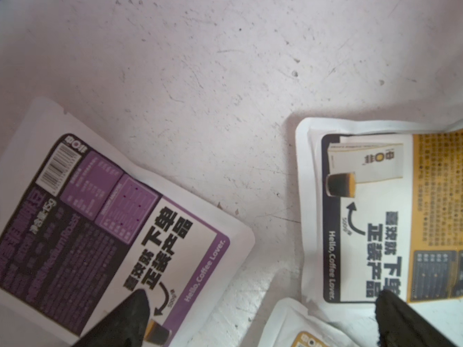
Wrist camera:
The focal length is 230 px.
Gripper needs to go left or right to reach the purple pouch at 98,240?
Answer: left
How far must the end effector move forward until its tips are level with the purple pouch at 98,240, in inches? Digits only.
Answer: 1.0
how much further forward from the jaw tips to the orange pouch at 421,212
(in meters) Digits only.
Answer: 0.027
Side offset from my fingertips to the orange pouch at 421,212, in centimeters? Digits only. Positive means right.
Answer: 7.5
